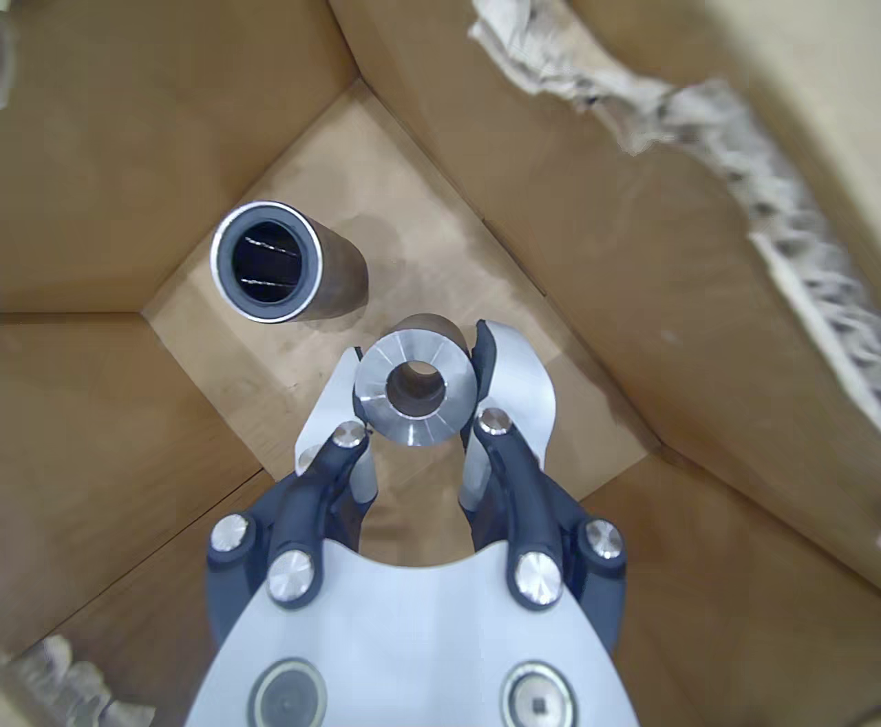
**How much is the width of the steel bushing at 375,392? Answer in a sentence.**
The estimated width of the steel bushing at 375,392 is 3.6 centimeters.

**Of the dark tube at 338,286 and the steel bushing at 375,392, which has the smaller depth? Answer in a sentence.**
Comparing the dark tube at 338,286 with the steel bushing at 375,392, the nearer to the camera is the steel bushing.

